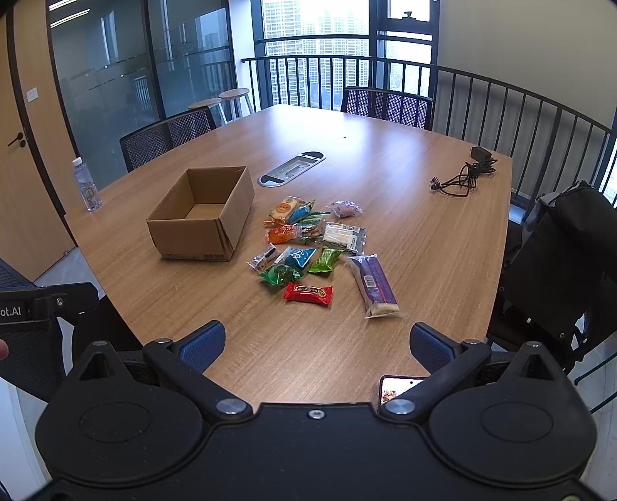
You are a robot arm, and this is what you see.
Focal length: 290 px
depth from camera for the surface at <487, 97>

About 135.1 cm.

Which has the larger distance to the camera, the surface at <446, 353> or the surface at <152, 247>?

The farther one is the surface at <152, 247>.

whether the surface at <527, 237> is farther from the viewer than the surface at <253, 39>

Nope

